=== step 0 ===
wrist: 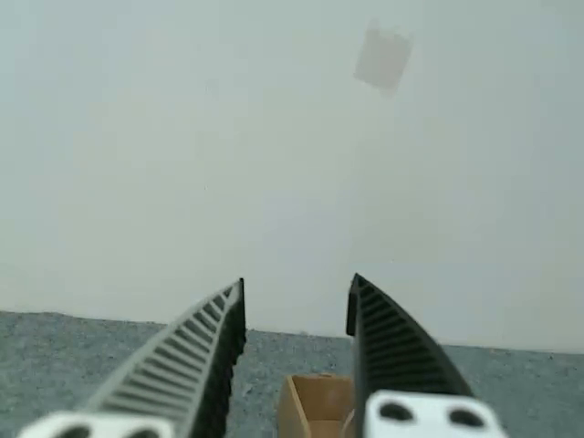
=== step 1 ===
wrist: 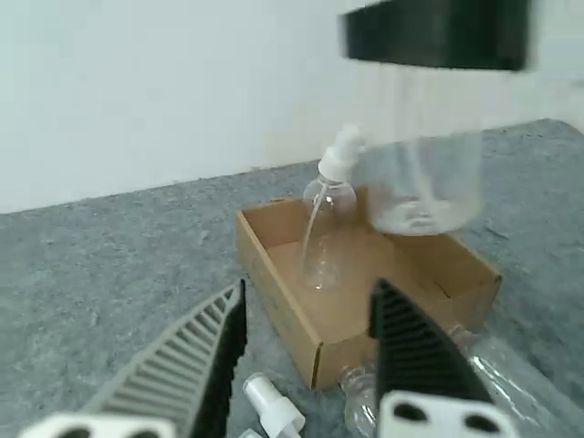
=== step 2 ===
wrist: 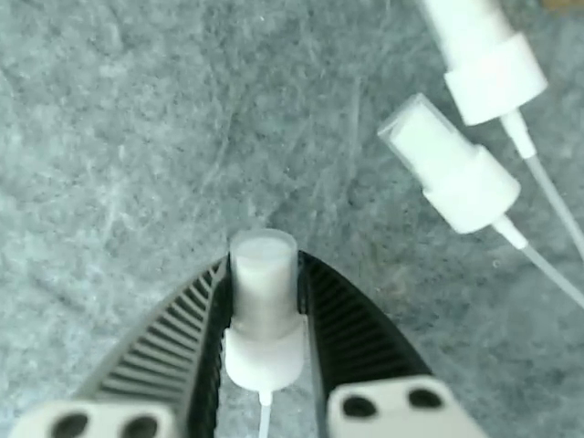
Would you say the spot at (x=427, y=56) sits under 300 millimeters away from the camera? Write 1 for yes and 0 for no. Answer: 1
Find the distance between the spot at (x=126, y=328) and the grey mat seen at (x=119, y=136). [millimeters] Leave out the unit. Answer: 70
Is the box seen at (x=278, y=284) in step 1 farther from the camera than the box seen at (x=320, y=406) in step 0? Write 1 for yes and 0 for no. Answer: 0
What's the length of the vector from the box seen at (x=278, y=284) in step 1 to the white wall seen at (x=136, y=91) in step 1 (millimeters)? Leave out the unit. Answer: 267
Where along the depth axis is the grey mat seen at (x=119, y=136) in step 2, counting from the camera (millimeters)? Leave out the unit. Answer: 141
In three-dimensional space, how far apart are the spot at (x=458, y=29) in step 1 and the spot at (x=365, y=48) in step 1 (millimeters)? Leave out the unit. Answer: 29
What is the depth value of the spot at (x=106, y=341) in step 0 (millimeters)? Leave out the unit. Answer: 443
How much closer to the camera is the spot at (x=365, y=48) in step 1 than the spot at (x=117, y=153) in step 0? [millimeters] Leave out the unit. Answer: 320
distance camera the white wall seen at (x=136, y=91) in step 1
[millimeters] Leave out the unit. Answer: 420
